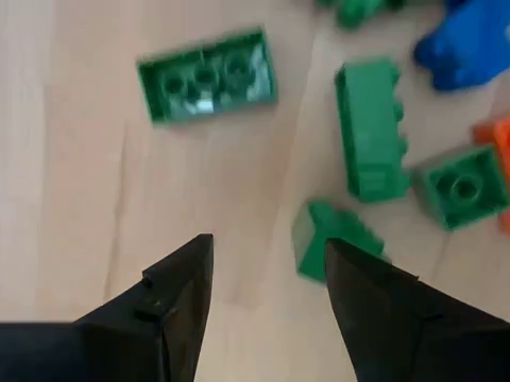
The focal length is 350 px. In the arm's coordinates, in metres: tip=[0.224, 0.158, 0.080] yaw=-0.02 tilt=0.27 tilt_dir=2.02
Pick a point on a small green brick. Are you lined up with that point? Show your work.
Small green brick: at (315, 247)
Going straight down, the gripper lands at: (279, 211)
Offset right in the image ≈ 0.016 m
Offset up in the image ≈ -0.008 m
Image right, in the arm's axes = (cos(yaw), sin(yaw)) = (cos(-0.02), sin(-0.02)) = (1.000, -0.020)
Image up, in the arm's axes = (-sin(yaw), cos(yaw)) = (0.020, 1.000)
Move = offset right · image right + offset up · image up = 0.016 · (1.000, -0.020) + (-0.008) · (0.020, 1.000) = (0.016, -0.008) m
New position = tip + move = (0.224, 0.158) + (0.016, -0.008) = (0.240, 0.150) m
Distance to move = √(0.016² + (-0.008)²) = 0.018 m
Lined up (within 0.02 m)? 0.018 < 0.02, so yes
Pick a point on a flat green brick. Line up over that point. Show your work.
Flat green brick: at (207, 73)
Going straight down, the gripper lands at: (279, 211)
Offset right in the image ≈ -0.034 m
Offset up in the image ≈ 0.071 m
Image right, in the arm's axes = (cos(yaw), sin(yaw)) = (cos(-0.02), sin(-0.02)) = (1.000, -0.020)
Image up, in the arm's axes = (-sin(yaw), cos(yaw)) = (0.020, 1.000)
Move = offset right · image right + offset up · image up = -0.034 · (1.000, -0.020) + 0.071 · (0.020, 1.000) = (-0.033, 0.072) m
New position = tip + move = (0.224, 0.158) + (-0.033, 0.072) = (0.191, 0.230) m
Distance to move = √((-0.033)² + 0.072²) = 0.079 m
Lined up before moving (within 0.02 m)? 0.079 ≥ 0.02, so no
